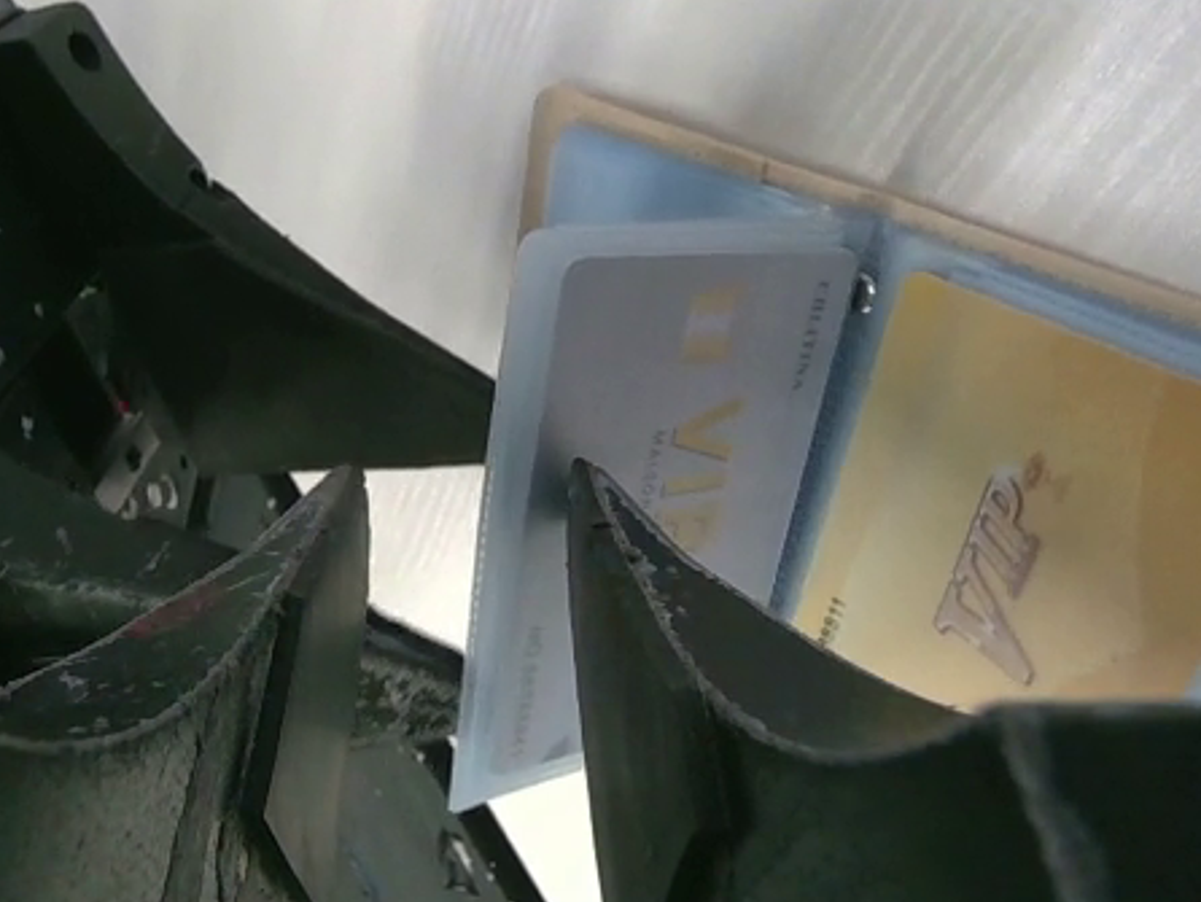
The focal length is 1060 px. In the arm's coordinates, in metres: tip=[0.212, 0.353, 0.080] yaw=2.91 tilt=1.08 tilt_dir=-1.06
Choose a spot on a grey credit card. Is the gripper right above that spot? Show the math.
Grey credit card: at (671, 364)
Going straight down, the gripper lands at: (748, 425)
Offset right in the image ≈ 0.016 m, after correcting for the viewing angle (in raw pixels, the point is left of the landing spot)
Offset up in the image ≈ 0.017 m
Image right, in the arm's axes = (cos(yaw), sin(yaw)) = (cos(2.91), sin(2.91)) = (-0.973, 0.230)
Image up, in the arm's axes = (-sin(yaw), cos(yaw)) = (-0.230, -0.973)
Move = offset right × image right + offset up × image up = 0.016 × (-0.973, 0.230) + 0.017 × (-0.230, -0.973) = (-0.019, -0.013) m
Goal = tip + move = (0.212, 0.353) + (-0.019, -0.013) = (0.193, 0.340) m
Distance to move = √((-0.019)² + (-0.013)²) = 0.023 m
Lined up (within 0.02 m)? 0.023 ≥ 0.02, so no
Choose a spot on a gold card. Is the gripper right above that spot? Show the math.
Gold card: at (1054, 510)
Going straight down, the gripper lands at: (748, 425)
Offset right in the image ≈ 0.055 m
Offset up in the image ≈ -0.001 m
Image right, in the arm's axes = (cos(yaw), sin(yaw)) = (cos(2.91), sin(2.91)) = (-0.973, 0.230)
Image up, in the arm's axes = (-sin(yaw), cos(yaw)) = (-0.230, -0.973)
Move = offset right × image right + offset up × image up = 0.055 × (-0.973, 0.230) + (-0.001) × (-0.230, -0.973) = (-0.053, 0.014) m
Goal = tip + move = (0.212, 0.353) + (-0.053, 0.014) = (0.159, 0.367) m
Distance to move = √((-0.053)² + 0.014²) = 0.055 m
Lined up (within 0.02 m)? 0.055 ≥ 0.02, so no
